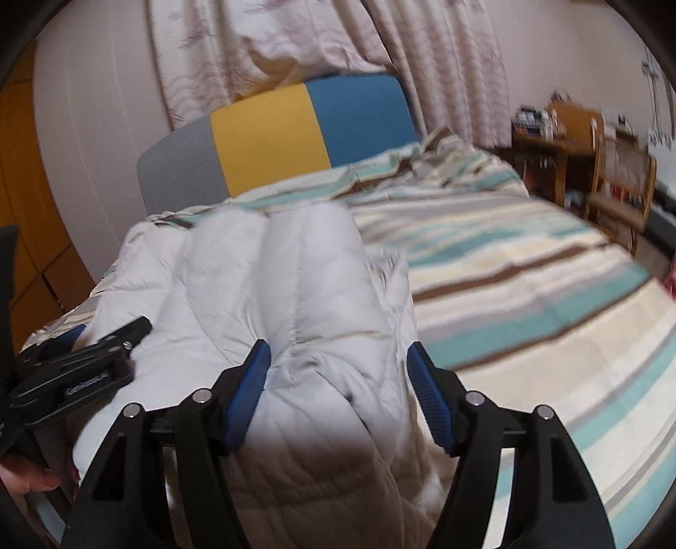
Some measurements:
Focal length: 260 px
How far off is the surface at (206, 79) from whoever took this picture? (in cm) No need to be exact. Maybe 76 centimeters.
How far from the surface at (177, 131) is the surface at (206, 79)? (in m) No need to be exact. roughly 0.29 meters
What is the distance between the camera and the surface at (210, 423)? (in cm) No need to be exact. 6 centimeters from the camera.
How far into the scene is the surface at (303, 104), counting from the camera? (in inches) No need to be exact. It's 31 inches away.
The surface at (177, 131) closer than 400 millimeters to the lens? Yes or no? no
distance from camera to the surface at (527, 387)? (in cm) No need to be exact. Looks like 13 centimeters.
